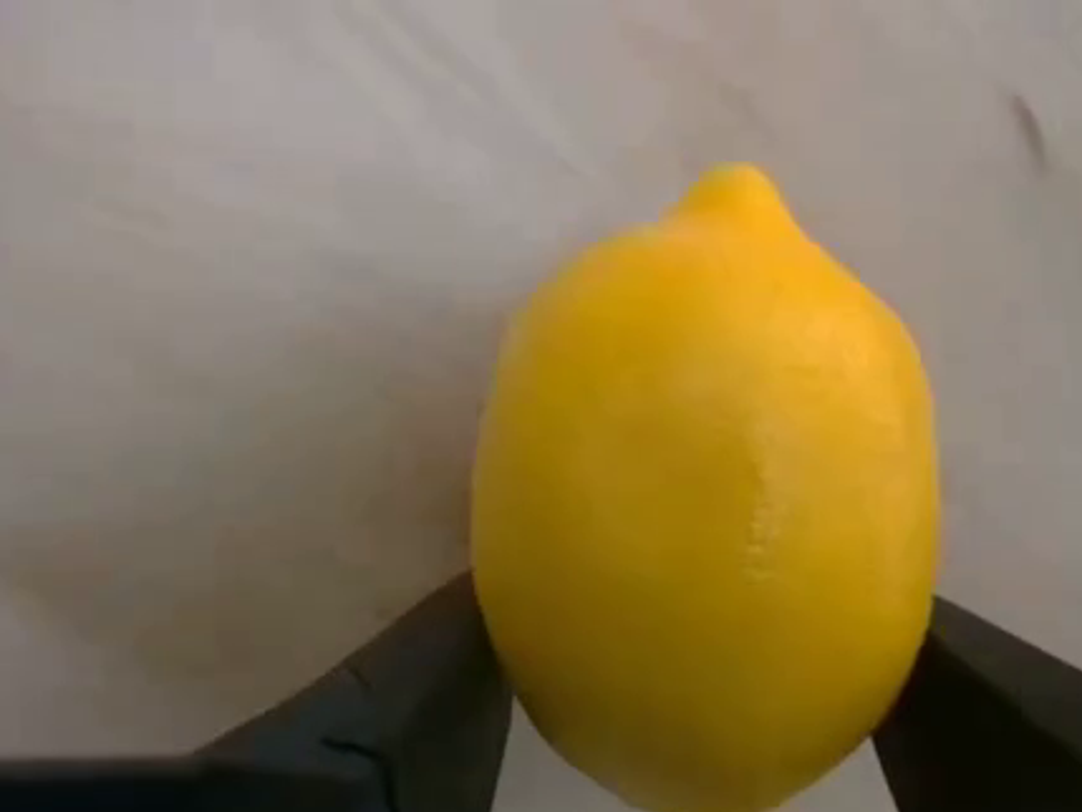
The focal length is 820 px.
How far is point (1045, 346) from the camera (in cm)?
15.3
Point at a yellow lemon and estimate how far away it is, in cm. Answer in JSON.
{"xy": [704, 475], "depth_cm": 7.1}
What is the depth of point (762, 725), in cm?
7.3
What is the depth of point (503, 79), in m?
0.119
